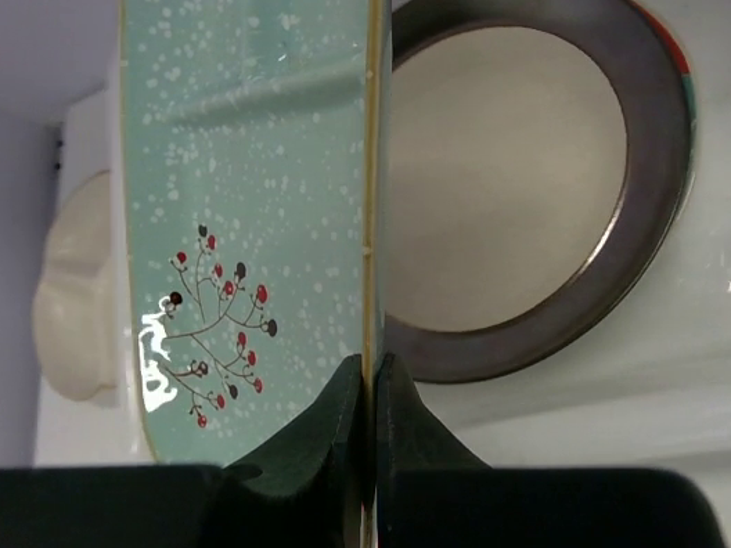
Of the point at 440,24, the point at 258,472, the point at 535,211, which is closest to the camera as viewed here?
the point at 258,472

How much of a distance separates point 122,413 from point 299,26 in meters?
0.45

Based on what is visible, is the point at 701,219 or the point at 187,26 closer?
the point at 187,26

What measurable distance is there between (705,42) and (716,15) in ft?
0.05

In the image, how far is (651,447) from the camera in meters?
0.26

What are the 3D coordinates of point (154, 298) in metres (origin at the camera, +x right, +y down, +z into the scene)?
(-0.082, 0.010, 0.217)

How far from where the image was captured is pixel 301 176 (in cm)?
18.8

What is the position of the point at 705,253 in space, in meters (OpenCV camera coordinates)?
(0.171, -0.010, 0.265)

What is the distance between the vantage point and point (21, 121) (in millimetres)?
683

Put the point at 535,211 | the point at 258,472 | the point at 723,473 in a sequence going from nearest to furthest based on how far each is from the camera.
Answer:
the point at 258,472 < the point at 723,473 < the point at 535,211

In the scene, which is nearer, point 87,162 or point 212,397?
point 212,397

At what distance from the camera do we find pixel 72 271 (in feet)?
1.83

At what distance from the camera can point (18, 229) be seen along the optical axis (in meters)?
0.66

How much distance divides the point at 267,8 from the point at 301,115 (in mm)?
40

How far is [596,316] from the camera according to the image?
0.877ft

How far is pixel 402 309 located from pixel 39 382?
0.52 meters

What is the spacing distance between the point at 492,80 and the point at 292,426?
0.32 meters

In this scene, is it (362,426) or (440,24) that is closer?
(362,426)

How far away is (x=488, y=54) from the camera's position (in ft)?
1.19

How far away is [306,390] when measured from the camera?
0.19m

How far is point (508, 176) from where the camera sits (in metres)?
0.34

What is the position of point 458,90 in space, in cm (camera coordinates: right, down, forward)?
(6.4, -12.4, 37.2)

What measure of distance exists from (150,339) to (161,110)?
0.09m
